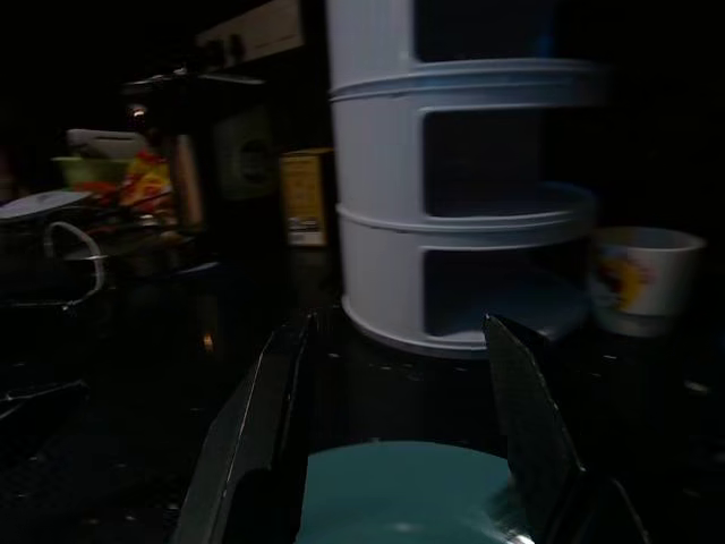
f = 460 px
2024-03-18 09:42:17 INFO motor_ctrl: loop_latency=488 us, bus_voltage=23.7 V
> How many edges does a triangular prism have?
A triangular prism has nine edges.
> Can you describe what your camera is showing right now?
In a dimly lit scene, a pale round shelf unit with open compartments stands on a dark shiny surface beside a white cup, with a teal rounded object between my gripper's fingers and assorted clutter to the left.
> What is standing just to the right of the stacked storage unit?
A white cup with a colourful picture on it is next to the unit on its right.
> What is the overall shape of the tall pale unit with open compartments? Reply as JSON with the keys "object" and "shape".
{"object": "tall pale unit with open compartments", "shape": "cylindrical"}
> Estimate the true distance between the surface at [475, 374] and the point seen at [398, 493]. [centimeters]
14.3 centimeters
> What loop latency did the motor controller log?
The logged loop latency was 488 us.
